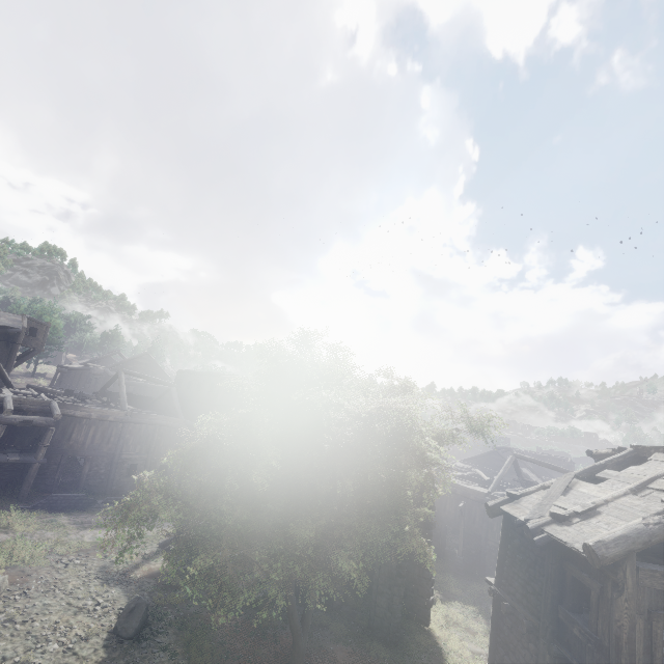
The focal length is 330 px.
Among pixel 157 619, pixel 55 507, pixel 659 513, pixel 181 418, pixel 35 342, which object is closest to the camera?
pixel 659 513

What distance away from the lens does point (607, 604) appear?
827 centimetres

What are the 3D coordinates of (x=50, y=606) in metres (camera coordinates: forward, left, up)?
(11.34, 9.62, -9.37)

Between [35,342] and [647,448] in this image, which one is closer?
[647,448]

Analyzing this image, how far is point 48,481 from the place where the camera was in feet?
71.4

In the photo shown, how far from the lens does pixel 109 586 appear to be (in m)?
13.2

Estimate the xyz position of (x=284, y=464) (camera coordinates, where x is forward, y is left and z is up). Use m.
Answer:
(10.05, 1.43, -4.00)

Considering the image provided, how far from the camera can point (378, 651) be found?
13164 mm

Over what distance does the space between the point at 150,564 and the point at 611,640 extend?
17369 mm

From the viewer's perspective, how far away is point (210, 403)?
31984mm

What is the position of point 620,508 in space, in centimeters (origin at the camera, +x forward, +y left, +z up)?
(975, -849, -519)

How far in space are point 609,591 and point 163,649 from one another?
43.1 feet

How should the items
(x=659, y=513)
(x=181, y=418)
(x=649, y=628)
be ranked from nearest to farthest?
(x=649, y=628), (x=659, y=513), (x=181, y=418)

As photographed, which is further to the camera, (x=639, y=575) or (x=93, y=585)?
(x=93, y=585)

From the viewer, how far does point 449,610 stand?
18.2 metres

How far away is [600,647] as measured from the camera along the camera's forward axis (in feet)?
27.0

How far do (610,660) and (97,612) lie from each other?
15440mm

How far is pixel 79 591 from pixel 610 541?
17471 millimetres

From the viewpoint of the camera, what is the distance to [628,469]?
11.9m

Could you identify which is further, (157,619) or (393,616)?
(393,616)

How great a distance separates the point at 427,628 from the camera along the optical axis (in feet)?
53.5

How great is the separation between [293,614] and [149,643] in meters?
4.72

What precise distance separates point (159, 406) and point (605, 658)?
34.1 metres
